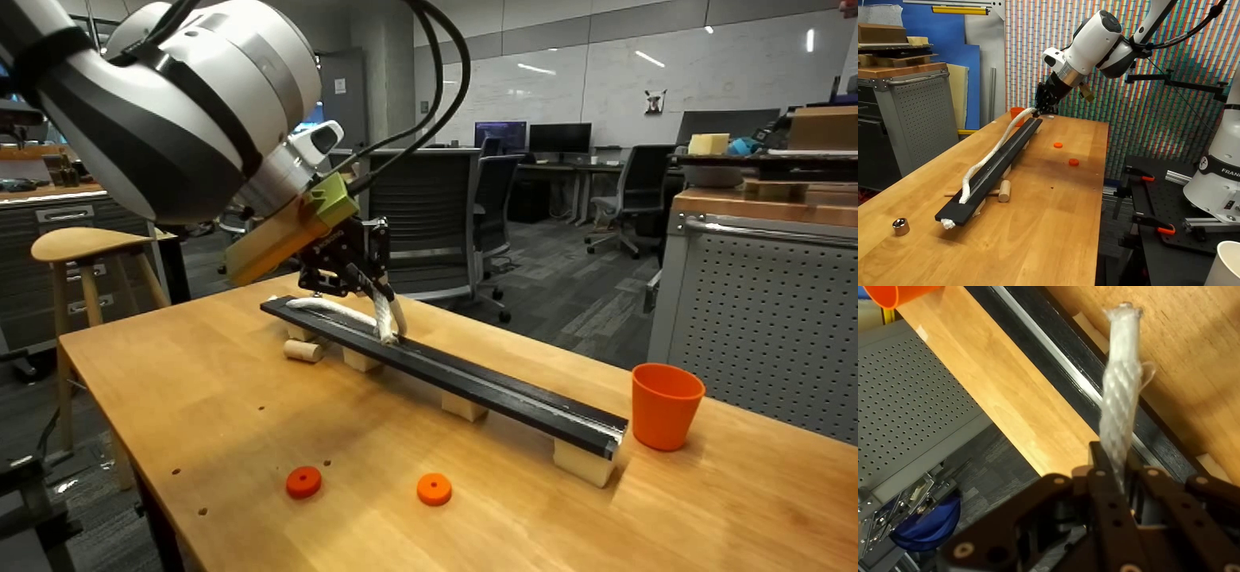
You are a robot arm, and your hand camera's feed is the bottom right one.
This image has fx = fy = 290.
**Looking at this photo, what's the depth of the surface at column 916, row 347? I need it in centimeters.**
108.8

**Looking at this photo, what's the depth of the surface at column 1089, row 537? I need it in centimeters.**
9.2

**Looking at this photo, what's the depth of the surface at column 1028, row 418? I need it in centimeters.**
46.4

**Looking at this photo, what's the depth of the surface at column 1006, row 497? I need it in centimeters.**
227.9

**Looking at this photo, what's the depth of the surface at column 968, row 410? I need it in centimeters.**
108.9

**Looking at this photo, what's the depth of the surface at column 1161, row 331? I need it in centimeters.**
27.9

